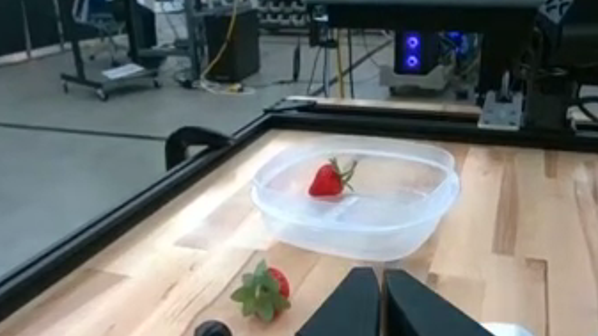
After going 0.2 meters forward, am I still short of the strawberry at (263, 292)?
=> yes
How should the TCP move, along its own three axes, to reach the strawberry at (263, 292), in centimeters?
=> 5.4 centimeters to the left; 14.5 centimeters down; 25.3 centimeters forward
